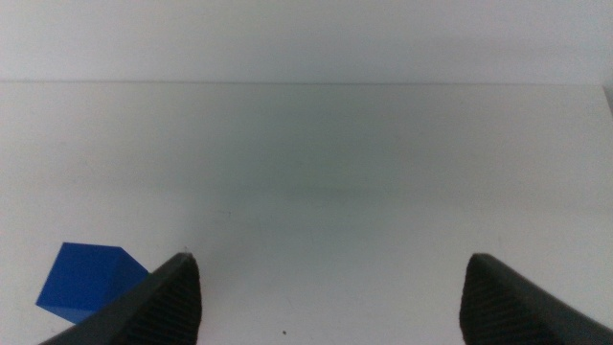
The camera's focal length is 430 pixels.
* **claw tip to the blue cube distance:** 10.3 inches
